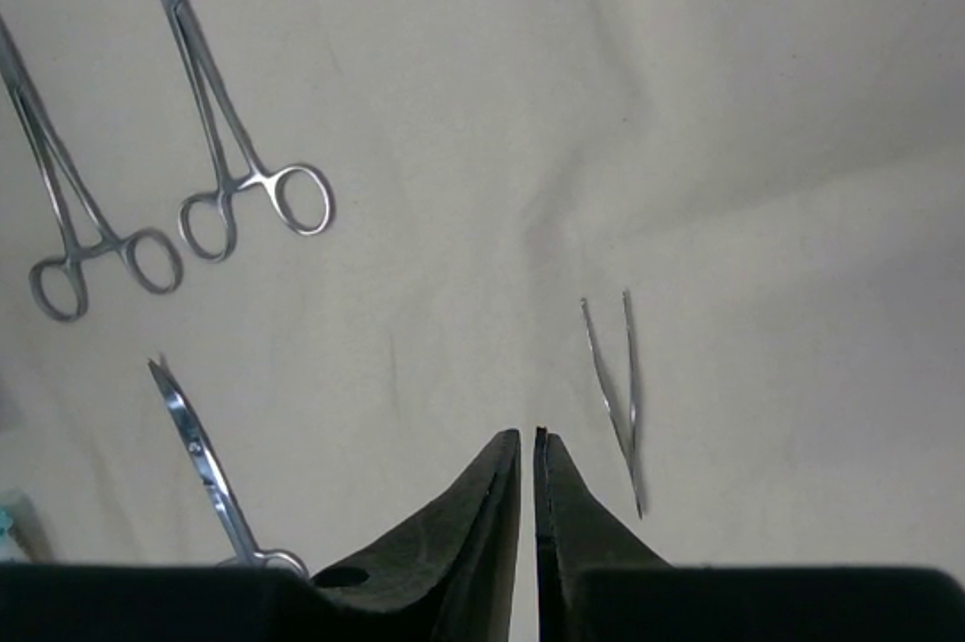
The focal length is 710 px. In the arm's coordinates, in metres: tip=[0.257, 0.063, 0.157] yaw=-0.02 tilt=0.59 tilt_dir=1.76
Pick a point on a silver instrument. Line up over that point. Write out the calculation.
Silver instrument: pixel (202, 70)
Going straight down, the gripper lands at: (591, 300)
Error right in the picture ≈ -0.157 m
Error up in the picture ≈ 0.090 m
Picture right, in the arm's axes = (cos(yaw), sin(yaw)) = (cos(-0.02), sin(-0.02)) = (1.000, -0.020)
Picture up, in the arm's axes = (-sin(yaw), cos(yaw)) = (0.020, 1.000)
Move = error right * picture right + error up * picture up = -0.157 * (1.000, -0.020) + 0.090 * (0.020, 1.000) = (-0.155, 0.093) m
Goal = tip + move = (0.257, 0.063) + (-0.155, 0.093) = (0.102, 0.156) m
Distance to move = sqrt((-0.155)^2 + 0.093^2) = 0.181 m
Lined up already (within 0.02 m)? 0.181 >= 0.02, so no
